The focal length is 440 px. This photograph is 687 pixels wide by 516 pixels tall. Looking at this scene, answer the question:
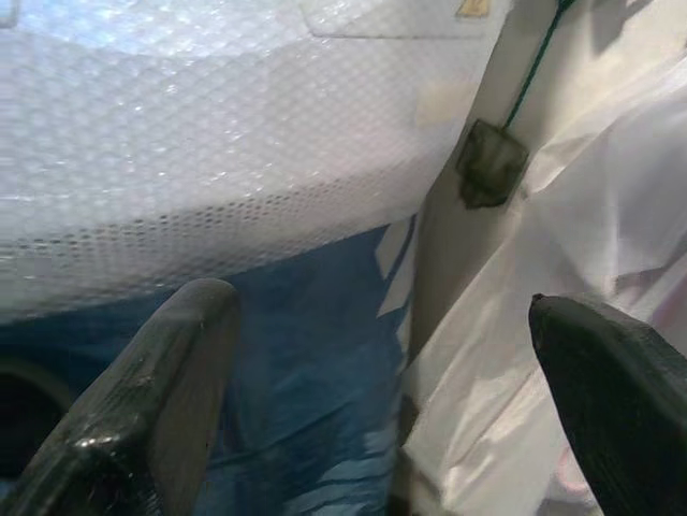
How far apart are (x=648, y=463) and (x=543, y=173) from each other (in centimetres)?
41.2

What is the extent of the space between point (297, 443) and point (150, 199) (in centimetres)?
33.4

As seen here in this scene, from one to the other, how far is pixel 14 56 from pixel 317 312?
0.307m

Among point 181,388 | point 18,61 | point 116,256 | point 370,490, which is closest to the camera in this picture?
point 181,388

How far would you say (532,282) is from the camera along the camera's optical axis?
0.431 metres

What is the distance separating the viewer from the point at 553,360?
9.2 centimetres

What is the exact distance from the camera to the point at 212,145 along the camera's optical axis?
270 mm

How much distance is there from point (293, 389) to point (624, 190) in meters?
0.349

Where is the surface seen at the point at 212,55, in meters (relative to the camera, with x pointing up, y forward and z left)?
(0.114, 0.241, 0.075)

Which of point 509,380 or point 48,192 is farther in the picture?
point 509,380

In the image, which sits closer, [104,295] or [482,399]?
[104,295]

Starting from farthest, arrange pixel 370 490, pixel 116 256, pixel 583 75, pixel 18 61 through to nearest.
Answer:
pixel 370 490 > pixel 583 75 > pixel 116 256 > pixel 18 61

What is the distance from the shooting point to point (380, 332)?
531mm

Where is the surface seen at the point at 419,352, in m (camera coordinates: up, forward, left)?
(-0.142, 0.669, -0.112)

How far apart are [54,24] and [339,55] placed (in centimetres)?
15.9

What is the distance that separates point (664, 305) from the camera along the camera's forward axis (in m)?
0.345

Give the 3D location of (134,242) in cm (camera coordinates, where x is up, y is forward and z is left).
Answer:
(1.1, 28.3, 13.8)

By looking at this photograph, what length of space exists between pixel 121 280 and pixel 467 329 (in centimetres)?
39.9

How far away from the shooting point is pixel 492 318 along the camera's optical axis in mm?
488

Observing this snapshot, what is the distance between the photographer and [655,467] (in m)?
0.064

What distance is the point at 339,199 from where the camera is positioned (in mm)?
376

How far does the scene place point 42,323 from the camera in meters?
0.292
